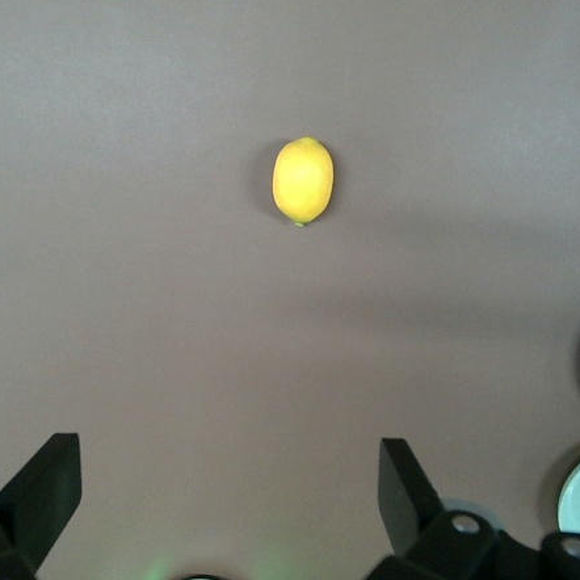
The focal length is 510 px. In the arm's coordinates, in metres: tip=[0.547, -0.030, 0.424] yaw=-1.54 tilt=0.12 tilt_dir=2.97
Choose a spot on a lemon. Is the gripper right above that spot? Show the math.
Lemon: at (303, 172)
Where the gripper would land: (262, 249)
Offset right in the image ~ 0.045 m
Offset up in the image ~ 0.087 m
Image right, in the arm's axes = (cos(yaw), sin(yaw)) = (cos(-1.54), sin(-1.54)) = (0.031, -1.000)
Image up, in the arm's axes = (-sin(yaw), cos(yaw)) = (1.000, 0.031)
Move = offset right * image right + offset up * image up = 0.045 * (0.031, -1.000) + 0.087 * (1.000, 0.031) = (0.088, -0.042) m
Goal = tip + move = (0.547, -0.030) + (0.088, -0.042) = (0.635, -0.072) m
Length of the move = sqrt(0.088**2 + (-0.042)**2) = 0.098 m
Lined up (within 0.02 m)? 0.098 >= 0.02, so no
